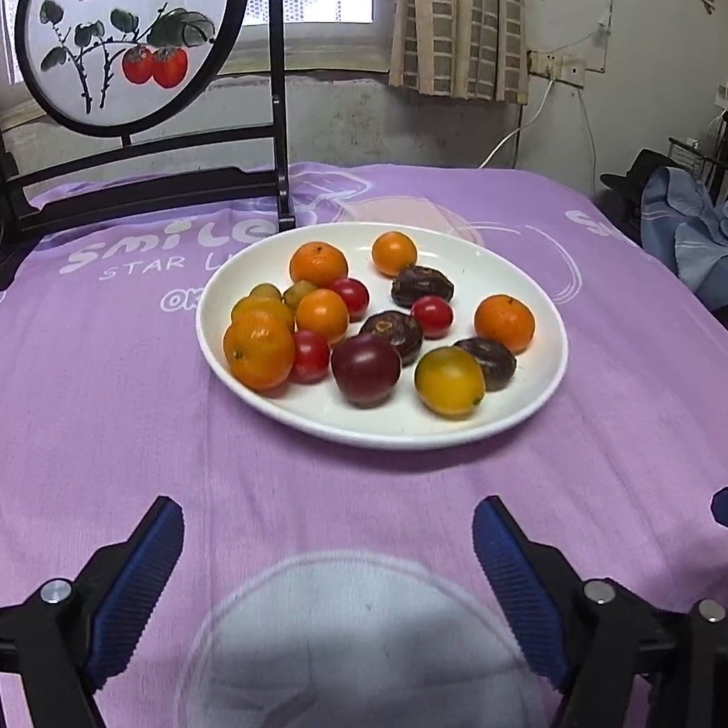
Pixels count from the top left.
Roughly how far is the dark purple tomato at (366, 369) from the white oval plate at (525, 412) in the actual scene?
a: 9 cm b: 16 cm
a
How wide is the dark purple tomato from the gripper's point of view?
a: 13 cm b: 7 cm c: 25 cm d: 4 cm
d
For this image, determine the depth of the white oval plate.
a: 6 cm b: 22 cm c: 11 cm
b
